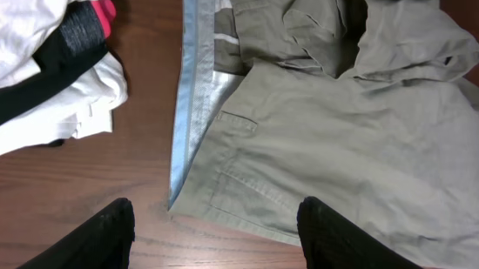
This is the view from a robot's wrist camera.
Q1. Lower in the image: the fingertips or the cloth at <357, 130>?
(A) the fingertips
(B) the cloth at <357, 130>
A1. A

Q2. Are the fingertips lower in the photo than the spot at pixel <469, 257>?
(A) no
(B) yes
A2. A

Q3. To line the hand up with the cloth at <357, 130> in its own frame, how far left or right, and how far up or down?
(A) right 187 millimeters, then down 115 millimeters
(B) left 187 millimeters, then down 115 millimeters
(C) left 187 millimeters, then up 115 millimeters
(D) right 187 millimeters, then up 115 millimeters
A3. A

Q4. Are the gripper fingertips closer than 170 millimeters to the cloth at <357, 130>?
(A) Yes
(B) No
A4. B

